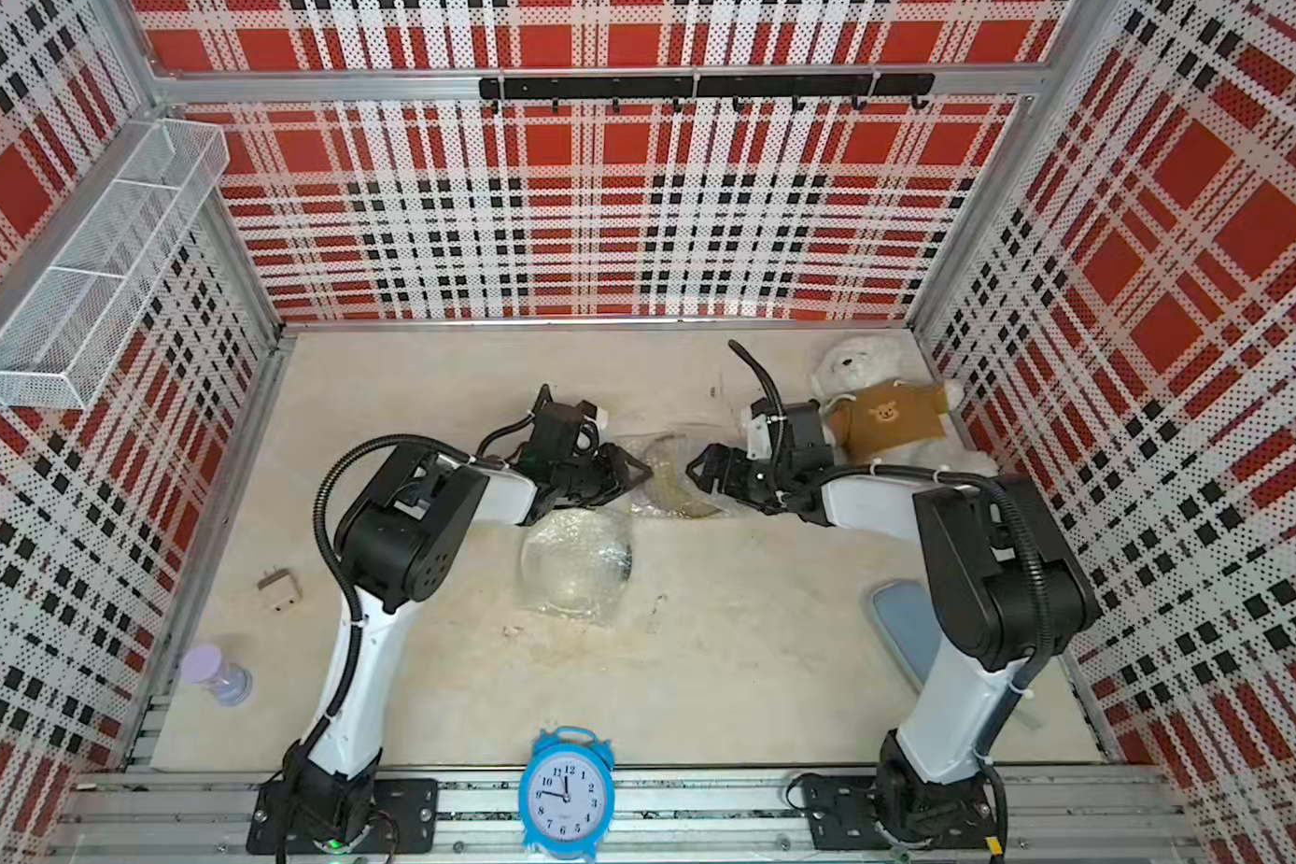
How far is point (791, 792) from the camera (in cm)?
75.0
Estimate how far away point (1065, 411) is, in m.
0.920
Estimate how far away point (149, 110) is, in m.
0.900
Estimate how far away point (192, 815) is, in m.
0.762
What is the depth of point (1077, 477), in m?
0.899
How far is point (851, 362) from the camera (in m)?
1.049
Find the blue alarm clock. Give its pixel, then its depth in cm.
(568, 775), 75.2 cm
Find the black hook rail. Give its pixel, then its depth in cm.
(858, 89), 90.3 cm
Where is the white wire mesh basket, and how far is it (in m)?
(53, 350), 0.694 m
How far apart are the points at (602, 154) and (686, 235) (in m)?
0.216
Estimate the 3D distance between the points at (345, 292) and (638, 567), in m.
0.719
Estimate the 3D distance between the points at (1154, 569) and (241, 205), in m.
1.318
